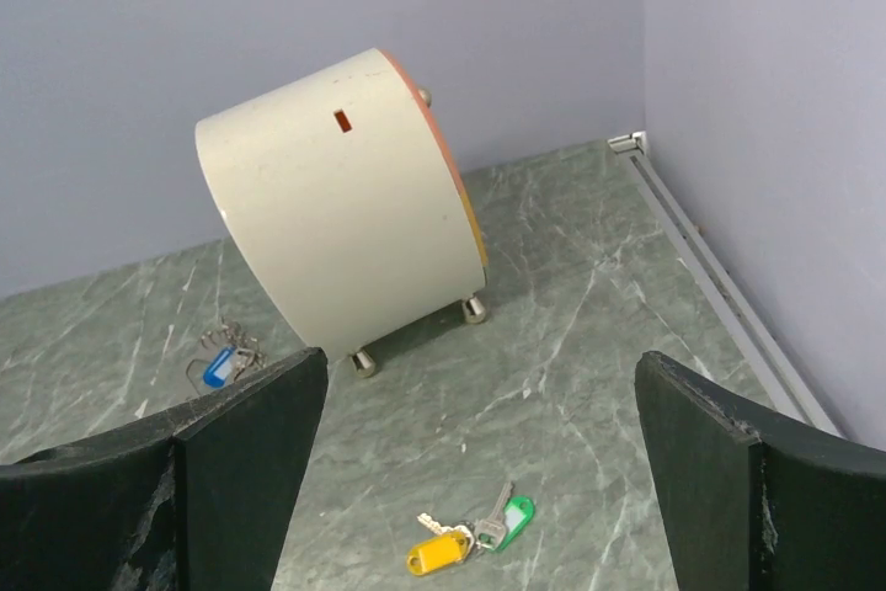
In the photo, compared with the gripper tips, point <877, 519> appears lower.
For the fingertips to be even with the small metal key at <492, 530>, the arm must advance 4.2 cm.
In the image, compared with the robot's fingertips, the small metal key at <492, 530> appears lower.
